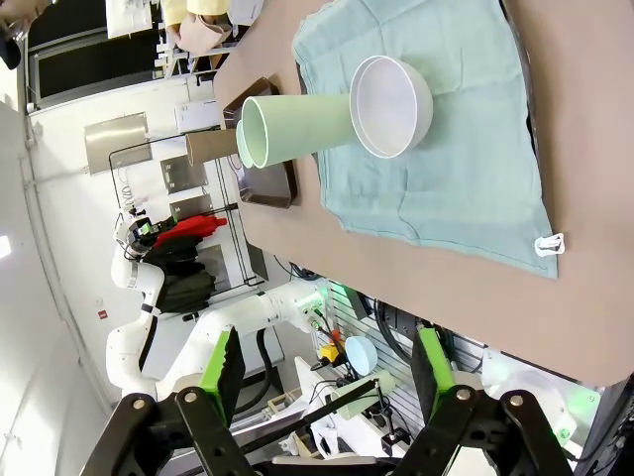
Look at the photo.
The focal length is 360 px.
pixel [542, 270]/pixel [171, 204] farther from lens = pixel [171, 204]
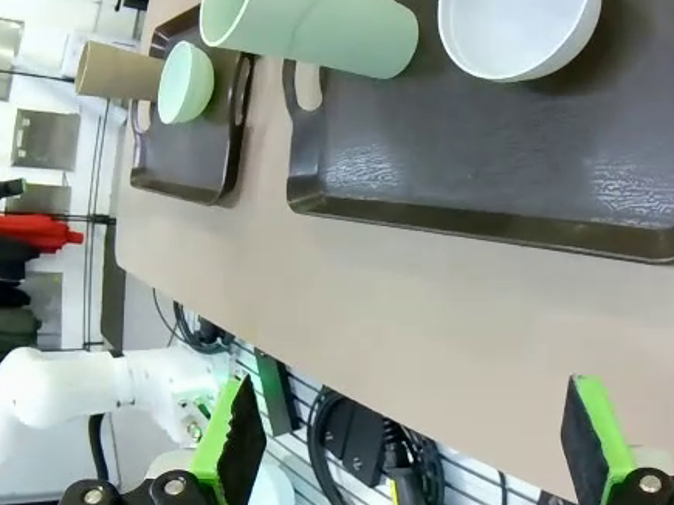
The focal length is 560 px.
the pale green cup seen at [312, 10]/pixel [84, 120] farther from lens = pixel [84, 120]
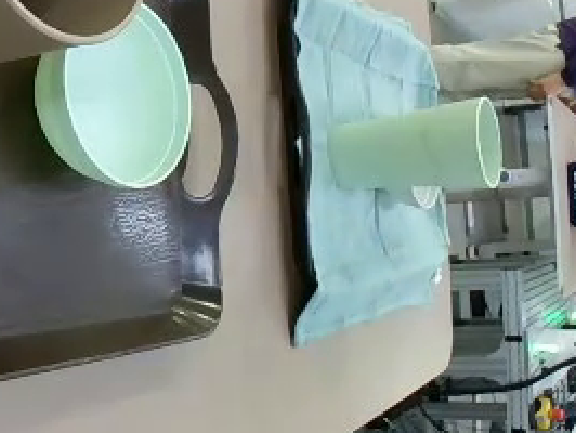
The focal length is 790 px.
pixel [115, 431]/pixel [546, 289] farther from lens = pixel [546, 289]
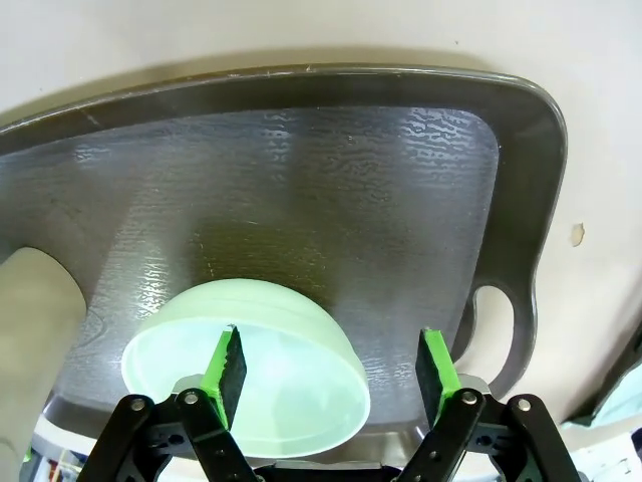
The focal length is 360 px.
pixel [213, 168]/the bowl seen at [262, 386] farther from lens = the bowl seen at [262, 386]
